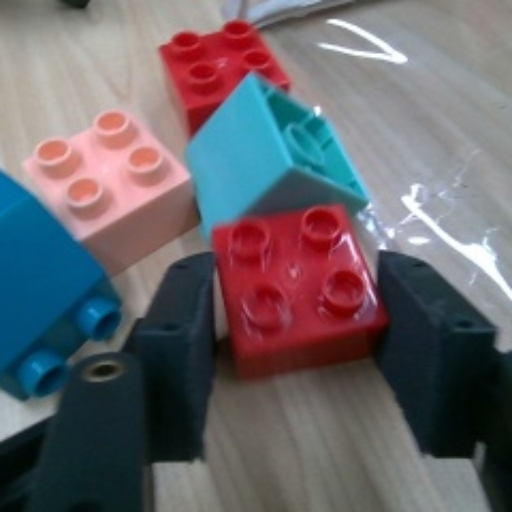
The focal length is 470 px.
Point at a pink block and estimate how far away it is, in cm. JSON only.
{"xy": [112, 180], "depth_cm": 11.1}
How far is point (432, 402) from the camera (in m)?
0.068
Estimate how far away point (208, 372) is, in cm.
8.1
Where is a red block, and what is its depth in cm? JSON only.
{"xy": [306, 316], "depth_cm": 8.2}
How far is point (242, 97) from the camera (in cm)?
11.0
